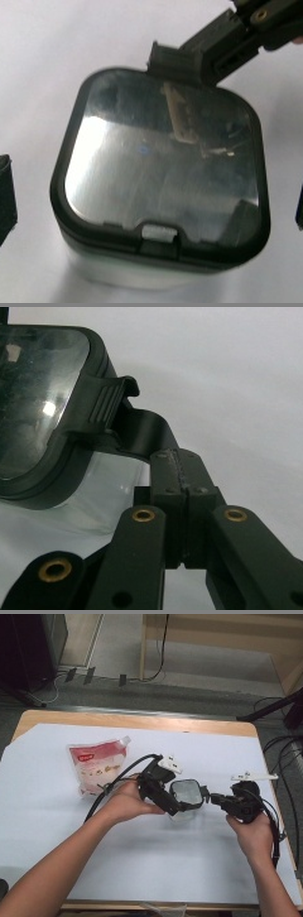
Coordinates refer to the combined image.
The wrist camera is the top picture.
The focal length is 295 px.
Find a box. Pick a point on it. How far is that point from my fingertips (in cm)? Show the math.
Where the fingertips would meet: at (152, 167), depth: about 11.2 cm
Box: at (164, 162), depth: about 10.7 cm
Ahead = object depth - fingertip depth = 10.7 - 11.2 = -0.5 cm
Right of the fingertips: about 0.4 cm
Down from the fingertips: about -0.2 cm
Distance = sqrt(ahead^2 + right^2 + down^2) = sqrt((-0.5)^2 + 0.4^2 + (-0.2)^2) = 0.7 cm
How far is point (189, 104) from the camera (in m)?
0.12
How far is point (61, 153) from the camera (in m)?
0.11
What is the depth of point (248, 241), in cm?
9.6
